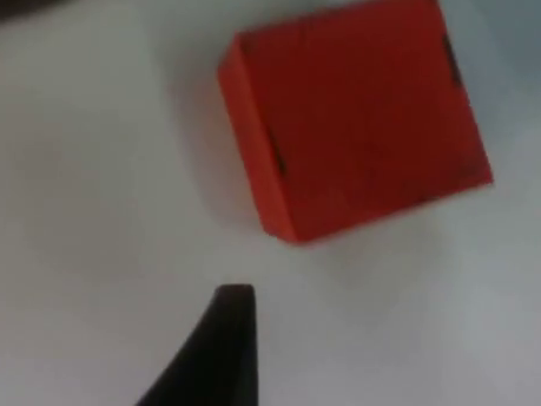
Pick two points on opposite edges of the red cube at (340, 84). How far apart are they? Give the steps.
Real span ≈ 4.9 cm
Endpoints: (318, 12), (382, 218)
Span in pixels = √((382 - 318)² + (218 - 12)²) = 216 px
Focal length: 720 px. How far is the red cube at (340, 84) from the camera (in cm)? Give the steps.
Distance from the camera = focal length × real span / span in pixels = 720 × 4.9 / 216 = 16.3 cm
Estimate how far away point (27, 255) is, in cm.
19.7
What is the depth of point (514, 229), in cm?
22.0
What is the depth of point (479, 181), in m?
0.169
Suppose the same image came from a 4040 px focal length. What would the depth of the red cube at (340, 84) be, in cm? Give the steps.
Distance from the camera = focal length × real span / span in pixels = 4040 × 4.9 / 216 = 91.6 cm
